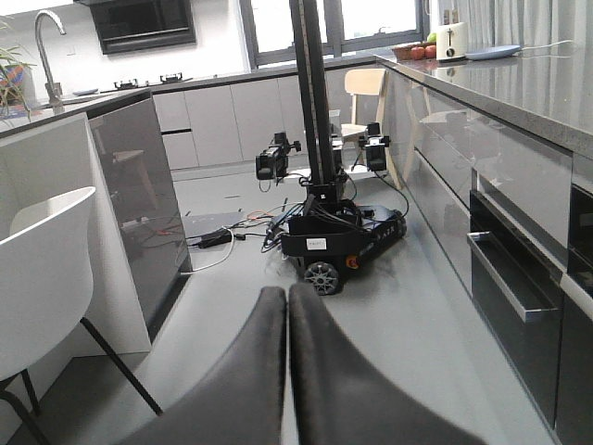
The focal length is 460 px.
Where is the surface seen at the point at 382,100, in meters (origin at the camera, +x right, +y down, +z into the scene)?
(0.610, -0.640, 2.882)

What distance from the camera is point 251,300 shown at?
2016 mm

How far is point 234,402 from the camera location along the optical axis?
0.068 m

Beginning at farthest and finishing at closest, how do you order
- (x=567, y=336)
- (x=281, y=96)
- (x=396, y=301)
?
(x=281, y=96) > (x=396, y=301) > (x=567, y=336)

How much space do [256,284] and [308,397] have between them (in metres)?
2.120

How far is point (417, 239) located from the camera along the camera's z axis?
233.9 cm

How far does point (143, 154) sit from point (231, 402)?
76.42 inches

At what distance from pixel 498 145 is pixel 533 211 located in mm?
211

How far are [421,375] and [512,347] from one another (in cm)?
29.9

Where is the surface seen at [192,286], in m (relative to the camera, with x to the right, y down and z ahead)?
(-0.448, 0.408, 2.222)

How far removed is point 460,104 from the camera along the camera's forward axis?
137.9 centimetres

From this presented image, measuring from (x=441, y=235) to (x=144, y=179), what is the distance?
1285mm

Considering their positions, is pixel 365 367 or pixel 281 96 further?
pixel 281 96

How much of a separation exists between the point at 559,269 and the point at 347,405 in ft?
3.134

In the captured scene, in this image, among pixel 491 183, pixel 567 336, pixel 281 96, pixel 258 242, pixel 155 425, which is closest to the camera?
pixel 155 425

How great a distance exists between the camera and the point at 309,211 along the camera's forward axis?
201.7cm

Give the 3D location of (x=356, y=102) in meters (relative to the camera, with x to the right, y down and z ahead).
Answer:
(0.498, -0.700, 3.208)

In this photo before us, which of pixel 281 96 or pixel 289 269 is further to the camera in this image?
pixel 281 96

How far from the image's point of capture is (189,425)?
0.061 meters

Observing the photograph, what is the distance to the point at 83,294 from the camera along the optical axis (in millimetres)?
1119

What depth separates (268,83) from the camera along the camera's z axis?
390.1 centimetres

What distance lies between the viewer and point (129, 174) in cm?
176.3

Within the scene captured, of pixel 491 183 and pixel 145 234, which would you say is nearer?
pixel 491 183
